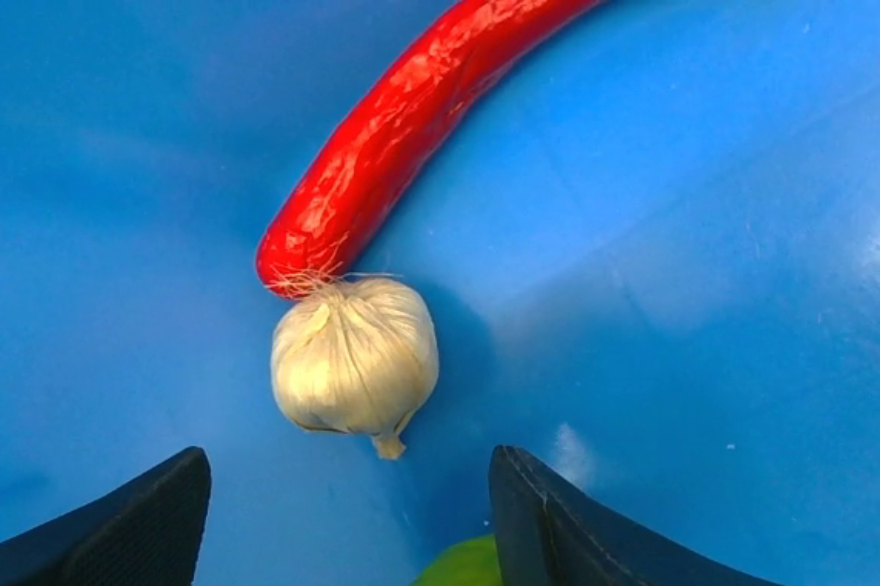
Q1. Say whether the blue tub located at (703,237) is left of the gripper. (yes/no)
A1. No

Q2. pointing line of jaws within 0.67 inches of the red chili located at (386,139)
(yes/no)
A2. No

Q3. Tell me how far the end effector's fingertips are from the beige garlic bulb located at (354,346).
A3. 1.3 inches

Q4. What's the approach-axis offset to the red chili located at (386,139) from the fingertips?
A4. 3.2 inches

